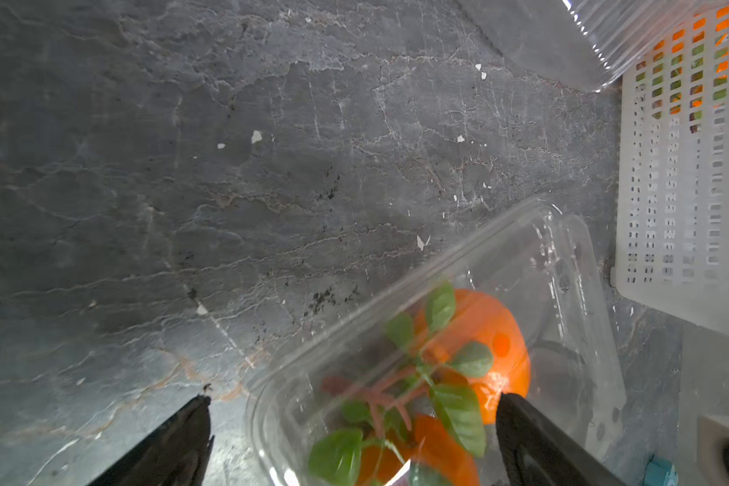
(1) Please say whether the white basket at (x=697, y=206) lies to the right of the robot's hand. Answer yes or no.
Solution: yes
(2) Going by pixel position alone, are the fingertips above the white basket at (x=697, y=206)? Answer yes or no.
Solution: no
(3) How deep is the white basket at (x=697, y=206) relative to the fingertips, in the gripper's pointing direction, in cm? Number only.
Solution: 17.5
